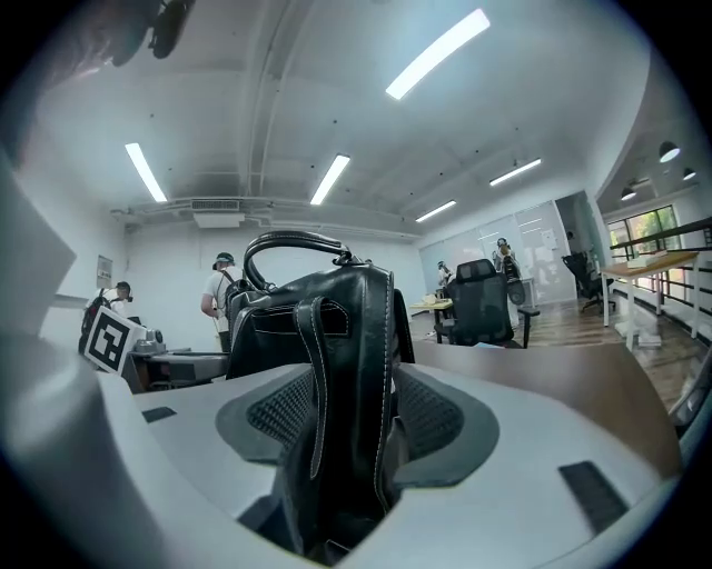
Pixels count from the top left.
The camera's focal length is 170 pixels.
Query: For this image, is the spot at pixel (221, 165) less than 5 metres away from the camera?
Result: Yes.
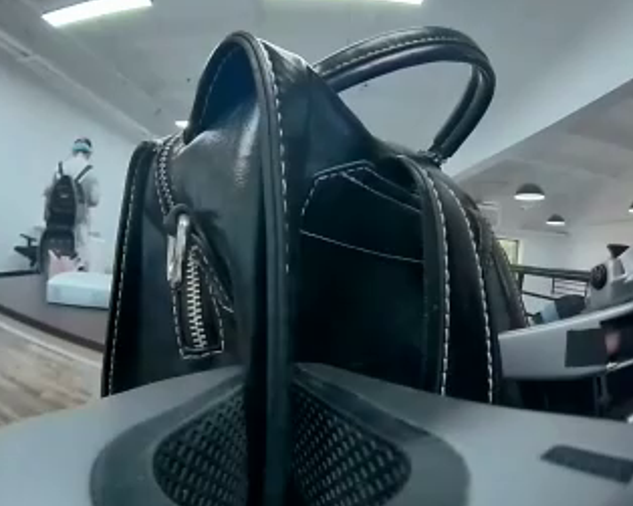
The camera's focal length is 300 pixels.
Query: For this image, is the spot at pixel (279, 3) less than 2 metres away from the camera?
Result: No.
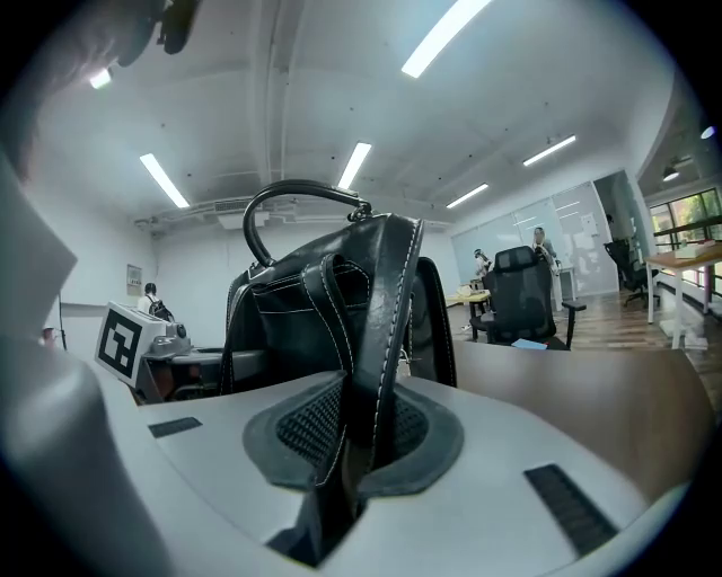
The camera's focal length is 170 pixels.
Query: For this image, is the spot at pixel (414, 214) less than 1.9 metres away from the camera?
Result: No.
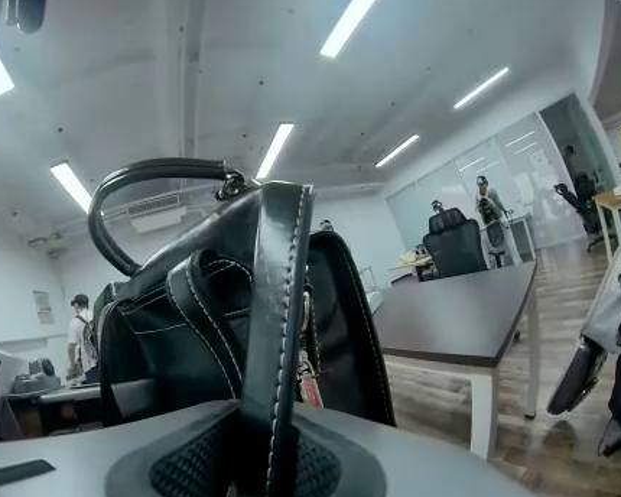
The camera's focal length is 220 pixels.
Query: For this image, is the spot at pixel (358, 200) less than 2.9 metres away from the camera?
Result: No.
